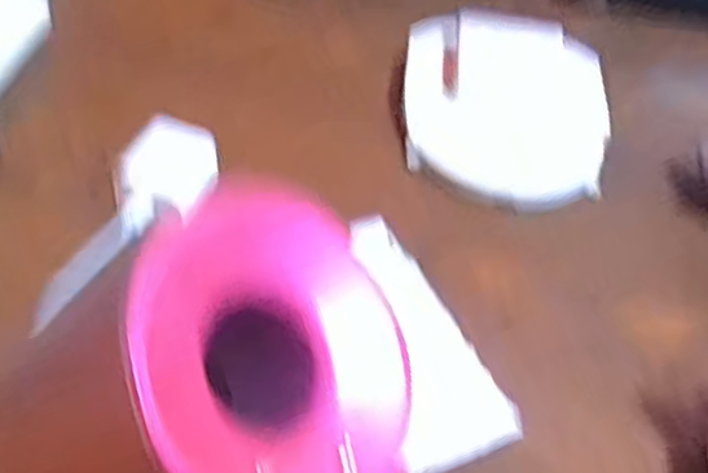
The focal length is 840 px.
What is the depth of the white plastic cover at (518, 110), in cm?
52.7
